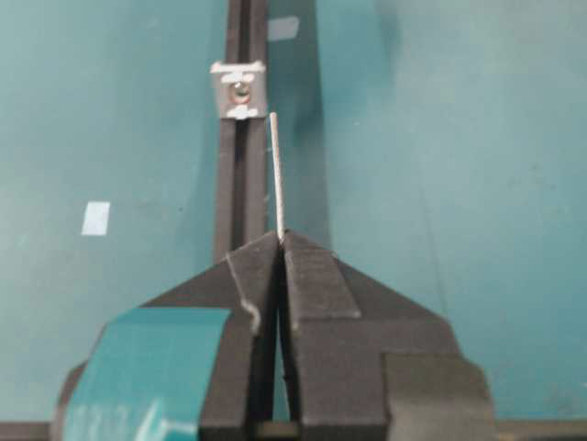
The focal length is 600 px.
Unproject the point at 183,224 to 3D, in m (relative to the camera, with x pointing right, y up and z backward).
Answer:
(-0.047, 0.002, -0.263)

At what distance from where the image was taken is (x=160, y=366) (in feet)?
0.225

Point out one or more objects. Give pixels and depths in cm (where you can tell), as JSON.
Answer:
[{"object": "block", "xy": [238, 90], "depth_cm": 24.0}, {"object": "wire", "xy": [276, 174]}]

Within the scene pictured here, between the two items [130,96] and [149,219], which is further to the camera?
[130,96]

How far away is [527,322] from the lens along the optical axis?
24.2cm

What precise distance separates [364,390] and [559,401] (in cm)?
18.7

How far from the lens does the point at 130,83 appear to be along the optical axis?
309 millimetres

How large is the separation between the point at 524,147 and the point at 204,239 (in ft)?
0.529

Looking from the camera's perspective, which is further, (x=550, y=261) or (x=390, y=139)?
(x=390, y=139)

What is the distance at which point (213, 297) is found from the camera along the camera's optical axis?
9.4cm

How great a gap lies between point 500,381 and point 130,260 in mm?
157

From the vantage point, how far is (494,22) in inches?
13.44

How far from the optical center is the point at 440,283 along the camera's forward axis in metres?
0.251

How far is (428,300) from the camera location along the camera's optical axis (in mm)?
247

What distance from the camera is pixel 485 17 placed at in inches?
13.51

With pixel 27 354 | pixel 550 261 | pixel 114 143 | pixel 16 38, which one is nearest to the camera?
pixel 27 354

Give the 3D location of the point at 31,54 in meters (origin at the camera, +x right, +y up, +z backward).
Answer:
(-0.139, 0.093, -0.320)

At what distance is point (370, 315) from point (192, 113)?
0.233 metres
